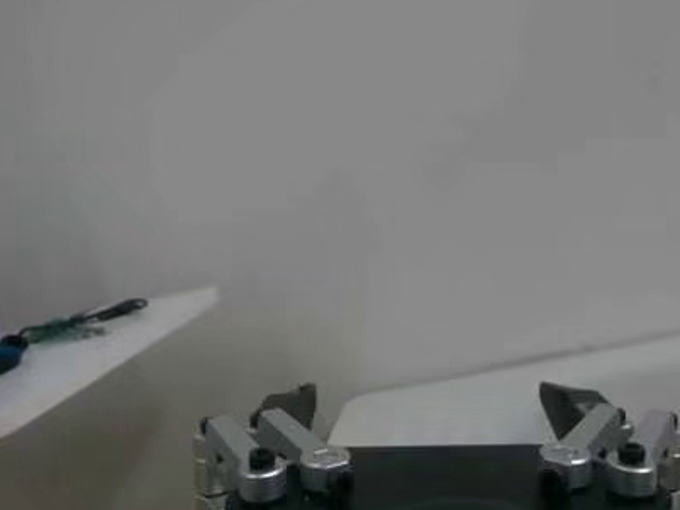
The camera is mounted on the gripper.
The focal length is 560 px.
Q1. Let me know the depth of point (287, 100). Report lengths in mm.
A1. 731 mm, roughly.

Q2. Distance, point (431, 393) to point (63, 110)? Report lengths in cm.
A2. Looks like 62.9 cm.

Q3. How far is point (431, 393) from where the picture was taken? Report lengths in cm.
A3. It's 70.2 cm away.

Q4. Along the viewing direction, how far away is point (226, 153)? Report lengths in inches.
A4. Its depth is about 30.1 in.

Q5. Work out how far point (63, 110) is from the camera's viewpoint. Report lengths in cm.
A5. Maybe 80.8 cm.

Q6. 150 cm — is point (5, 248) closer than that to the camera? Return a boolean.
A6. True

